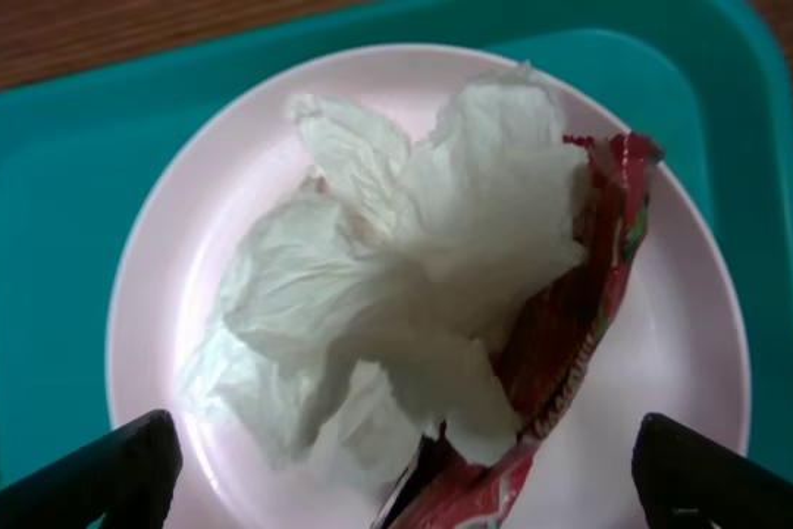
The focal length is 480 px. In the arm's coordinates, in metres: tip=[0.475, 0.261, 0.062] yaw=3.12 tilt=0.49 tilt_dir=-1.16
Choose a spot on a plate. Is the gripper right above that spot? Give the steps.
Plate: pixel (670, 365)
Going straight down, the gripper lands at: (442, 376)
Offset right in the picture ≈ 0.064 m
Offset up in the picture ≈ 0.007 m
Picture right, in the arm's axes = (cos(yaw), sin(yaw)) = (cos(3.12), sin(3.12)) = (-1.000, 0.022)
Picture up, in the arm's axes = (-sin(yaw), cos(yaw)) = (-0.022, -1.000)
Move = offset right × picture right + offset up × picture up = 0.064 × (-1.000, 0.022) + 0.007 × (-0.022, -1.000) = (-0.064, -0.006) m
New position = tip + move = (0.475, 0.261) + (-0.064, -0.006) = (0.411, 0.255) m
Length of the move = √((-0.064)² + (-0.006)²) = 0.064 m
Lined up (within 0.02 m)? 0.064 ≥ 0.02, so no
